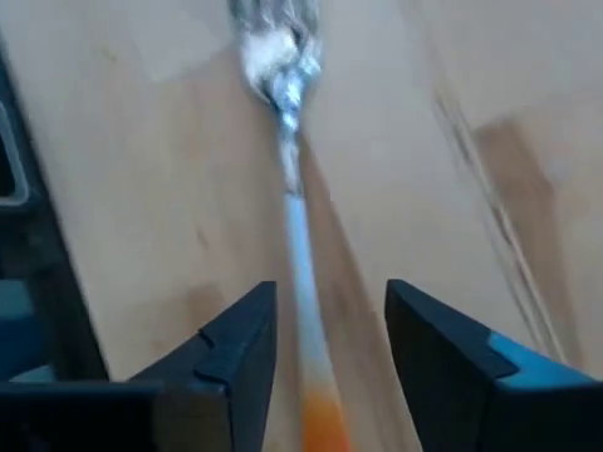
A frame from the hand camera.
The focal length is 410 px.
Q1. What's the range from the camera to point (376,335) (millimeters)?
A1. Approx. 125 millimeters

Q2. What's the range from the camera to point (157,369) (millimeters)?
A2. Approx. 61 millimeters

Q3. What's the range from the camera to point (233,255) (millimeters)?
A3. Approx. 135 millimeters

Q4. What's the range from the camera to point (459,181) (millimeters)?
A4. Approx. 120 millimeters

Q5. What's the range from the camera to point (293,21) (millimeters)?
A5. Approx. 130 millimeters

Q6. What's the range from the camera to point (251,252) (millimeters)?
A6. Approx. 134 millimeters

